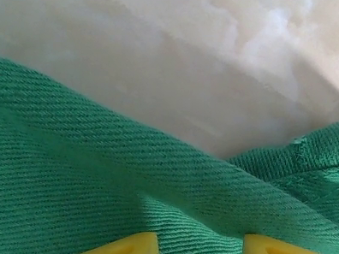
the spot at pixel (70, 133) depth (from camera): 8.2 cm
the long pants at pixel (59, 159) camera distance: 9.1 cm
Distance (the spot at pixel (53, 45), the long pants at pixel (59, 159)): 3.1 cm
